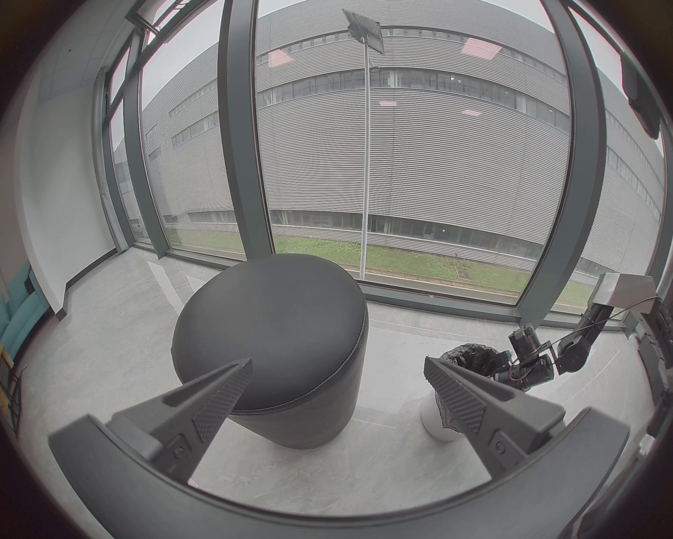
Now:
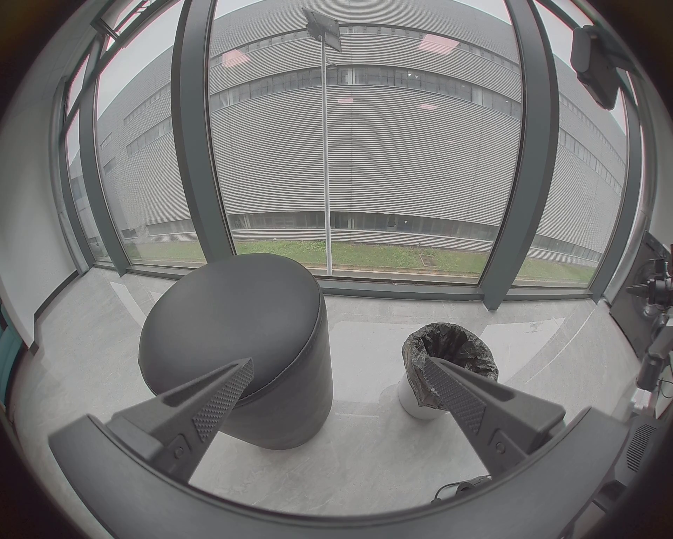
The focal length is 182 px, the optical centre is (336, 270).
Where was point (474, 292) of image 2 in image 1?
[511, 313]
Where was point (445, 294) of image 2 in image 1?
[478, 310]
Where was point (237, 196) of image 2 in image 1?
[277, 192]
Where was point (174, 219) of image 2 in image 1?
[216, 209]
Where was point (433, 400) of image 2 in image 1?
[458, 420]
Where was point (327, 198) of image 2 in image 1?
[366, 200]
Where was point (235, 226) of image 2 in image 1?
[273, 221]
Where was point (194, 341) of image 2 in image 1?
[232, 341]
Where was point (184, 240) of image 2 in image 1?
[224, 230]
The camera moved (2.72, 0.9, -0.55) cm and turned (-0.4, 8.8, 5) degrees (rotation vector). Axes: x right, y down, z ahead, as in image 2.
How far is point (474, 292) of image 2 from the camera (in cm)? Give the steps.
Match in image 1: (511, 313)
Lens distortion: too large to triangulate
Depth ≈ 84.0 cm
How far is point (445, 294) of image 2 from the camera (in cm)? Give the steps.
Match in image 1: (478, 310)
Lens distortion: too large to triangulate
Depth ≈ 84.8 cm
